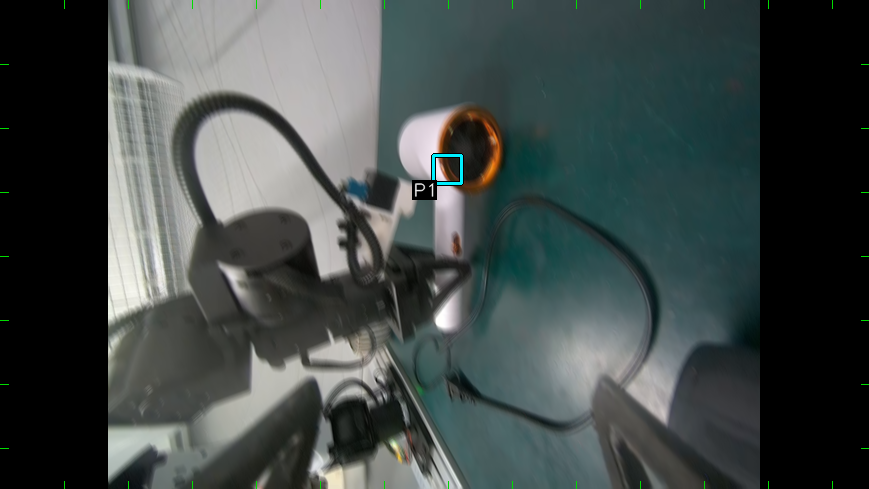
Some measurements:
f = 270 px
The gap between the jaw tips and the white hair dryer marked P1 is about 0.18 m.
